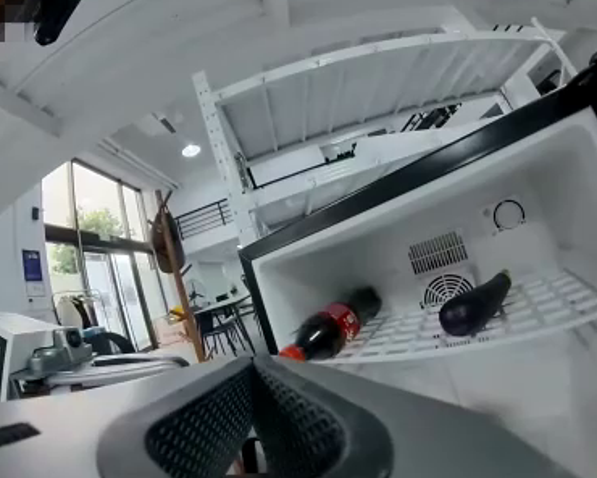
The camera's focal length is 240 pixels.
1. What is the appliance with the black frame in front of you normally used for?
Keeping food and drinks cold
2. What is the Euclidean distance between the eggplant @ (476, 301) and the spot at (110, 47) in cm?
203.2
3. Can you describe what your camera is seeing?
My gripper is in front of an open, white-lined fridge holding a bottle of dark soda and an eggplant on a wire rack, with shelving and tall windows in the room behind.
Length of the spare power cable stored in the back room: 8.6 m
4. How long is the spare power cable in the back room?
8.6 m
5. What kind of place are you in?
I'm in a bright indoor room with white walls, metal shelving and tall windows.
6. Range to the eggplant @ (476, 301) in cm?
22.4
